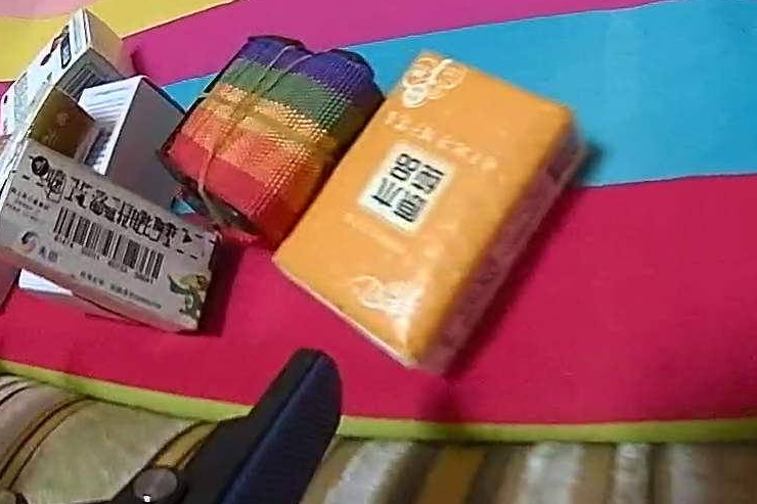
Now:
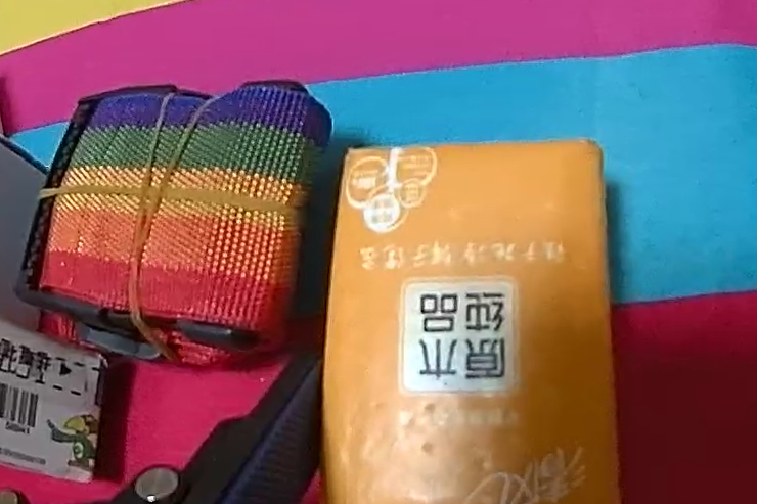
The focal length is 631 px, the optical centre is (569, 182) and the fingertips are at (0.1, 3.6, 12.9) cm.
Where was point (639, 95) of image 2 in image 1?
[642, 34]
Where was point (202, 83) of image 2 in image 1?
[307, 40]
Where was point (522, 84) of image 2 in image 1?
[551, 31]
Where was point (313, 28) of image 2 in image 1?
[392, 0]
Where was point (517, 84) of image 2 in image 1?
[546, 31]
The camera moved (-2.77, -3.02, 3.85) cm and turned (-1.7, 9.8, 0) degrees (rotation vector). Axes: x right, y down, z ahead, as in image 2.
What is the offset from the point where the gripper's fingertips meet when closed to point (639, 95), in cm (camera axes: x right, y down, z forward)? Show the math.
Match in image 1: (642, 34)
Lens distortion: small
With the camera's turn undone = (642, 34) rotated by (1.7, -9.8, 0) degrees = (534, 15)
Parallax in x = 534 - 639 = -105 px
Pixels from centre = 534 - 569 = -35 px
Depth = (focal length * move right - pixels from centre * move ahead) / parallax = (631 * (-2.77) - (-35) * 3.85) / (-105) = (-1747.87 - (-134.75)) / (-105) = -1613.12 / (-105) = 15.4 cm
Right of the camera = (x - centre x) * depth / focal length = (639 - 569) * 15.4 / 631 = 1.7 cm
Down from the camera = (y - centre y) * depth / focal length = (95 - 182) * 15.4 / 631 = -2.1 cm
Offset = (right, down, depth) - fingertips = (1.7, -2.1, 15.4) - (0.1, 3.6, 12.9) = (1.6, -5.7, 2.5) cm
If I closed now, would that point be between the fingertips? no
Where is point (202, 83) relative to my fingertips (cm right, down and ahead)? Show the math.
Match in image 1: (307, 40)
Lens distortion: large, but it mostly cancels out here
With the camera's turn undone = (307, 40) rotated by (1.7, -9.8, 0) degrees = (167, 6)
Parallax in y = 6 - 83 = -77 px
Pixels from centre = 6 - 182 = -176 px
Depth = (focal length * move down - pixels from centre * move ahead) / parallax = (631 * (-3.02) - (-176) * 3.85) / (-77) = (-1905.62 - (-677.6)) / (-77) = -1228.02 / (-77) = 15.9 cm
Right of the camera: about -10.6 cm
Down from the camera: about -2.9 cm
Offset = (right, down, depth) - fingertips = (-10.6, -2.9, 15.9) - (0.1, 3.6, 12.9) = (-10.7, -6.5, 3.0) cm
If I closed now, would that point be between the fingertips? no
